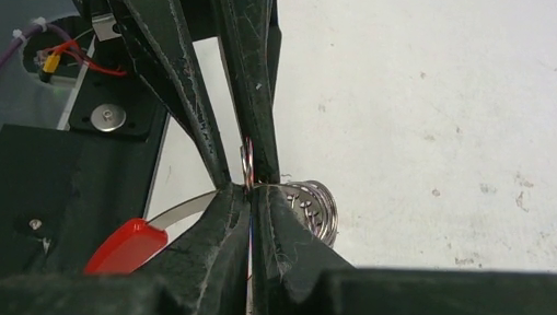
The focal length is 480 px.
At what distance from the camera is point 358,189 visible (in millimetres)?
410

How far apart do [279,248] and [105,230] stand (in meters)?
0.303

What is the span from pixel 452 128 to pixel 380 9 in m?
0.171

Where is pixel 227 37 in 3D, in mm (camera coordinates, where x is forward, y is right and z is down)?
(142, -16, -36)

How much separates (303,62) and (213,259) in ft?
1.355

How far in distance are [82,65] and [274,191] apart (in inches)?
14.45

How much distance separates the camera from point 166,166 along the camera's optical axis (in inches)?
15.75

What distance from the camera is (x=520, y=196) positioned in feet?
1.403

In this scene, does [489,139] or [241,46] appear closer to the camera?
[241,46]

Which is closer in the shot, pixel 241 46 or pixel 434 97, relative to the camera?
pixel 241 46

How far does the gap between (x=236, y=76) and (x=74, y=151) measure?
29.7 centimetres

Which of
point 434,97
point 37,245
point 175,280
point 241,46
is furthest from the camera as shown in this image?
point 434,97

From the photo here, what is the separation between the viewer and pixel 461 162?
43.9 centimetres

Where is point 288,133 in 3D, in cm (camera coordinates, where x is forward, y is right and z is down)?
(43.3, 0.9, -2.2)

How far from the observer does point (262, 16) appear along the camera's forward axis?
142mm

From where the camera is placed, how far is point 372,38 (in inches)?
20.17

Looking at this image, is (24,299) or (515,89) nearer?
(24,299)

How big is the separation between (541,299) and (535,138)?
48.8cm

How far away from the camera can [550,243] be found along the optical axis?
40.6 cm

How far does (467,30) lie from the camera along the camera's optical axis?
539 mm

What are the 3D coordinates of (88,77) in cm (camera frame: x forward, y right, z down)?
(43.1, -17.7, -7.5)

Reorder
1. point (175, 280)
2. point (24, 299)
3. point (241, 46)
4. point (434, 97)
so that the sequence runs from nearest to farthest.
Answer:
point (24, 299) < point (175, 280) < point (241, 46) < point (434, 97)

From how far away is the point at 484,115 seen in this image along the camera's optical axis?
1.552 feet
